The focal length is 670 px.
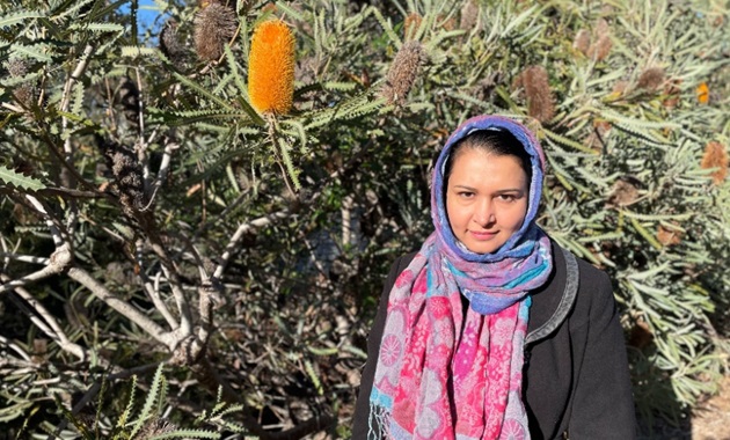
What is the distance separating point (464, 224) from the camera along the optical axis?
1.51 m

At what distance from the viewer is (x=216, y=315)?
3.08 metres

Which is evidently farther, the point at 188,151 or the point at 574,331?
the point at 188,151

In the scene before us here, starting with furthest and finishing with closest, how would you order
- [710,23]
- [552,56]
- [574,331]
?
1. [710,23]
2. [552,56]
3. [574,331]

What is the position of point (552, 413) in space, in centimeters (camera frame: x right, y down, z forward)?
(43, 45, 156)

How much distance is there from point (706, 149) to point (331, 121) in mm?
2207

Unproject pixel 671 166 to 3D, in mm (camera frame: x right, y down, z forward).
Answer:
(1341, -236, 2945)

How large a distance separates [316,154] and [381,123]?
1.29 feet

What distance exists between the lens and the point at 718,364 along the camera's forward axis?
4.19 metres

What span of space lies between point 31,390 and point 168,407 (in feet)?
1.79

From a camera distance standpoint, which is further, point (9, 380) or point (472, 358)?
point (9, 380)

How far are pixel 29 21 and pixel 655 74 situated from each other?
204 centimetres

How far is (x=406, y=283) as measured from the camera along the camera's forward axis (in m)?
1.68

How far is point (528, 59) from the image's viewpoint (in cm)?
306

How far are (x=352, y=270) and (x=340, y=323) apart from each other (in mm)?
312

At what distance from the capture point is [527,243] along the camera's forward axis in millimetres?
1541

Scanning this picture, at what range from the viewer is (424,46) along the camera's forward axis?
179 cm

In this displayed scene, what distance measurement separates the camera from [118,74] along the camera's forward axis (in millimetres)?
2064

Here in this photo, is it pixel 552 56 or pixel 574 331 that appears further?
pixel 552 56

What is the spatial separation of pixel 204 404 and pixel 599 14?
332 cm

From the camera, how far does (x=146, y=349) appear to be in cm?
283

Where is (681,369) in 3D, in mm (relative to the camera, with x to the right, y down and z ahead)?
(1630, 772, 3463)

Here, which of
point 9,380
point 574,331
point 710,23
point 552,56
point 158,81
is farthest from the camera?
point 710,23
